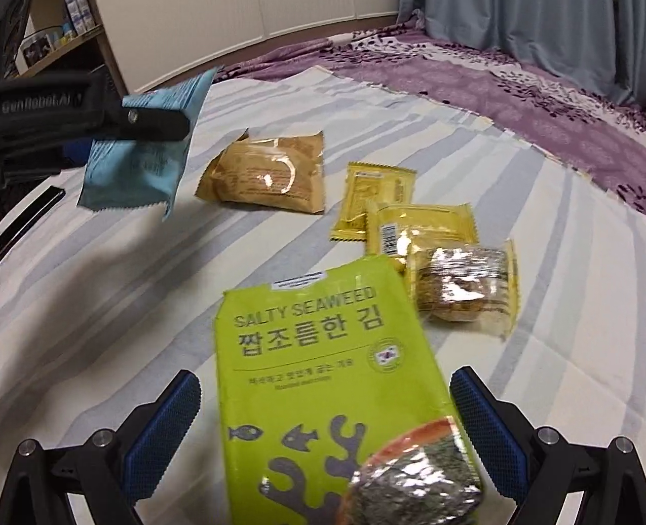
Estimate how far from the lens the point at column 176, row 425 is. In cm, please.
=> 8.5 centimeters.
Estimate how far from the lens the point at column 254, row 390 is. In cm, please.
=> 11.0 centimeters.
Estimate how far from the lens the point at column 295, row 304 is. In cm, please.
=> 13.2 centimeters.
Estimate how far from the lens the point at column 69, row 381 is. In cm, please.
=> 14.2 centimeters.
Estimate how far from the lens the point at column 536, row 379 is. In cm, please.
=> 13.0 centimeters.
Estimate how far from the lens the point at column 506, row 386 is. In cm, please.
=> 13.1 centimeters.
